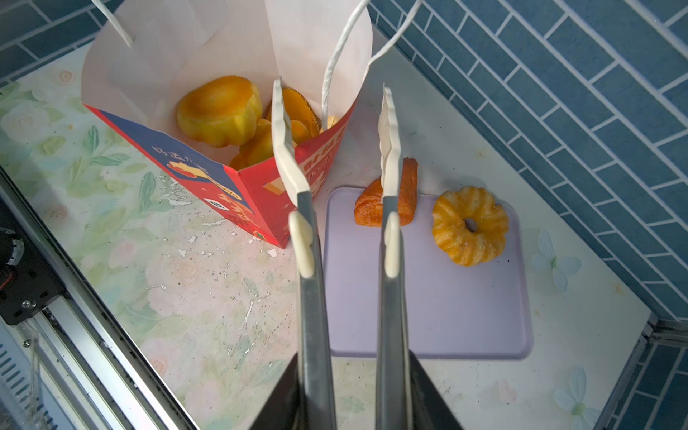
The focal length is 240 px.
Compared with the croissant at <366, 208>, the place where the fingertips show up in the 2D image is lower.
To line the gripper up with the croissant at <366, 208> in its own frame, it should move 1.3 inches right and 3.0 inches down.
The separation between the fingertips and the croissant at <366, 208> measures 13.1 inches.
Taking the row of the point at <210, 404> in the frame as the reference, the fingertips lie above it.
